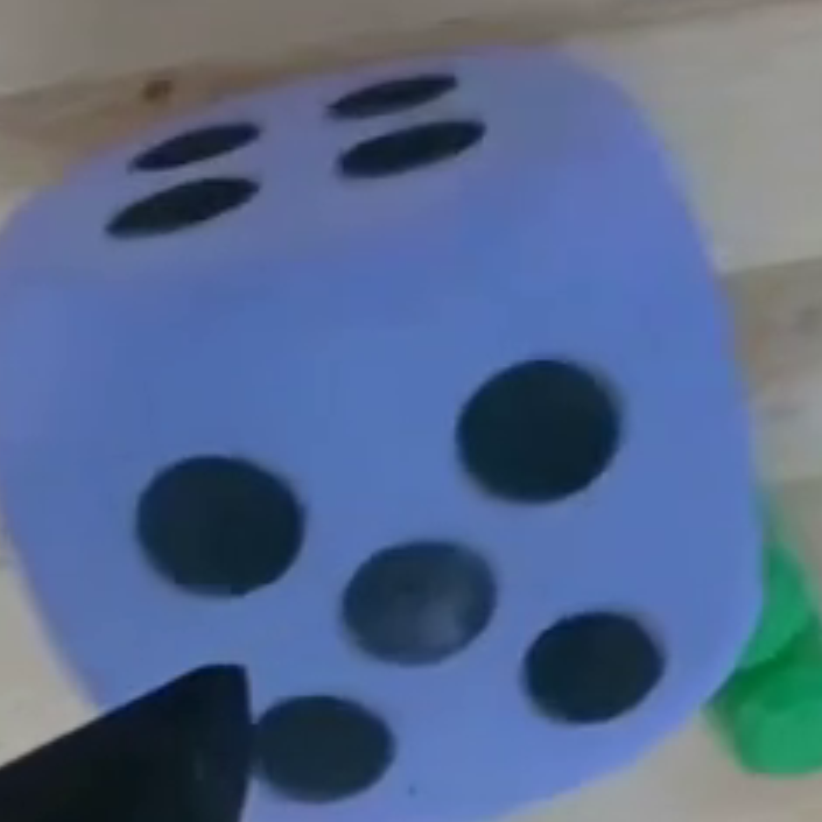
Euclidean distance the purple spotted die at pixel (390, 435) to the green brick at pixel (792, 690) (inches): 4.8
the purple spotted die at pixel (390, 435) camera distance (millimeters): 109
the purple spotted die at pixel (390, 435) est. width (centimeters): 7.7
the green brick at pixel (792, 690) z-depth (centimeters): 20.5
